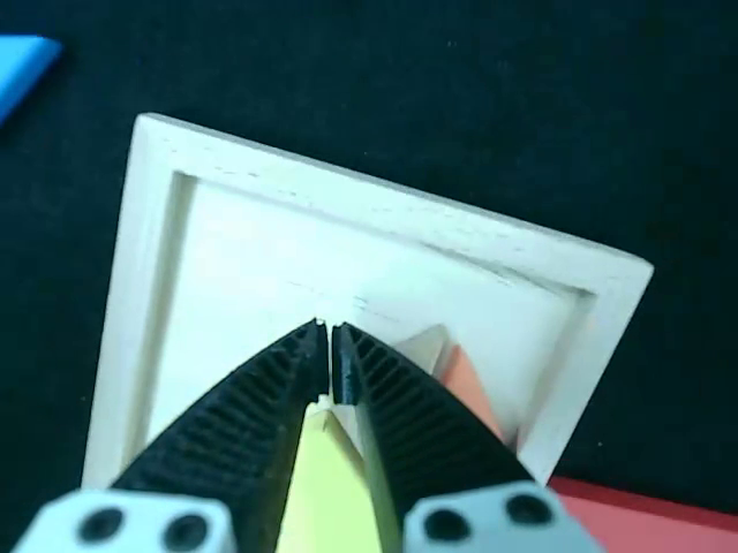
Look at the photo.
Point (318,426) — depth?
Approximately 14.2cm.
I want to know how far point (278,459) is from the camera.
That's 9.1cm.
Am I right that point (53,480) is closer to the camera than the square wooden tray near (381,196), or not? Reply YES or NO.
NO
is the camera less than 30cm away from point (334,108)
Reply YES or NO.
YES
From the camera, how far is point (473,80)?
Roughly 12.1cm.
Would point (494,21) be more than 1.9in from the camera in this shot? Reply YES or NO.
YES
